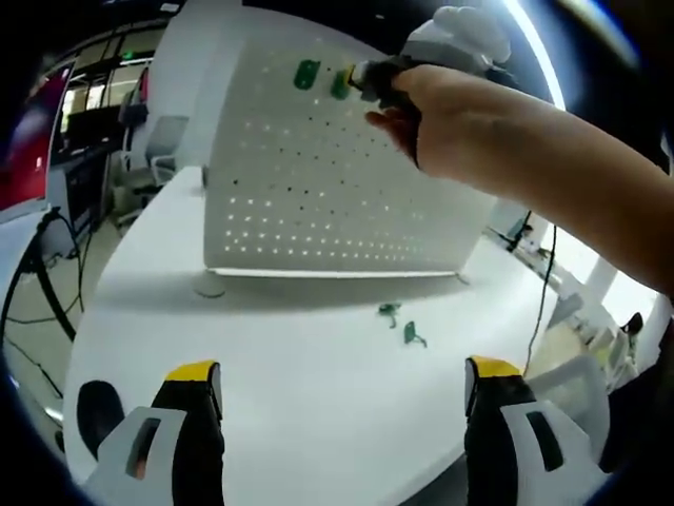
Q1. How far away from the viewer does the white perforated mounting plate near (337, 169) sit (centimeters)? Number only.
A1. 31

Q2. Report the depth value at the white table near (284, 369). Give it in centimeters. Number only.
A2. 23

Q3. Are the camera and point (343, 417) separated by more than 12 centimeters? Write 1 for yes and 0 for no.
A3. 1

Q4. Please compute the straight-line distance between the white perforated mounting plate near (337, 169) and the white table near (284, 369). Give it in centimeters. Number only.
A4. 28

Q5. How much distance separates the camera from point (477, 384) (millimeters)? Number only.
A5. 73

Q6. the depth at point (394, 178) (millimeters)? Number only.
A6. 362

